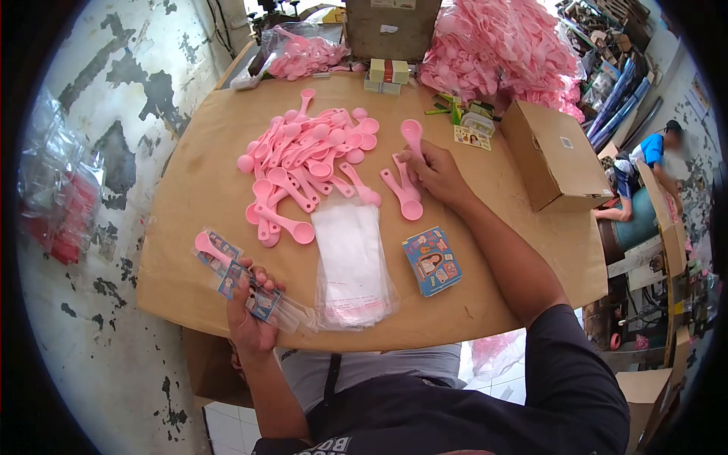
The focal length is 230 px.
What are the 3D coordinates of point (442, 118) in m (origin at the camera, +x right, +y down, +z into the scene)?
(0.170, -0.252, 0.511)

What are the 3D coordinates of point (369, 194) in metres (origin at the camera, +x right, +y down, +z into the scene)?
(-0.006, -0.047, 0.406)

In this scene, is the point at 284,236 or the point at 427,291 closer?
the point at 427,291

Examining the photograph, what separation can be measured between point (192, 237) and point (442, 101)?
0.67 metres

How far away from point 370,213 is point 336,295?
0.14 meters

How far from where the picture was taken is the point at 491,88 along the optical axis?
47.2cm

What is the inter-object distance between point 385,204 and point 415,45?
42.0 centimetres

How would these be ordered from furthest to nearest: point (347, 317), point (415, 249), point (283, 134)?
point (283, 134)
point (415, 249)
point (347, 317)

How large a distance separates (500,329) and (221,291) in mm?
466

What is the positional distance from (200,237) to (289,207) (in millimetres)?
191

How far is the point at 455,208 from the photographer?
37.8cm

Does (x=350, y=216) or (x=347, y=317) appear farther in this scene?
(x=350, y=216)

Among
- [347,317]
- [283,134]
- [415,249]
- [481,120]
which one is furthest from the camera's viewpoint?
[481,120]

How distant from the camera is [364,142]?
17.49 inches

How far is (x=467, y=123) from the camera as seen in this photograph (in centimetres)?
49.9

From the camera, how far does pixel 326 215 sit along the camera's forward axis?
384 mm

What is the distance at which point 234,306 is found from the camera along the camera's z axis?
0.26 m

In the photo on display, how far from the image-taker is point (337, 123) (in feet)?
1.45

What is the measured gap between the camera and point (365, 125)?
447 mm

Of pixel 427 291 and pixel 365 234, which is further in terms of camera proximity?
pixel 365 234

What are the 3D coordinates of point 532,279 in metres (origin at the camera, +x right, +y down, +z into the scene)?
(0.253, 0.091, 0.298)

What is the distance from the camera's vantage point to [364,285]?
0.35m

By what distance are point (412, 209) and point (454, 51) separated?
0.39 m
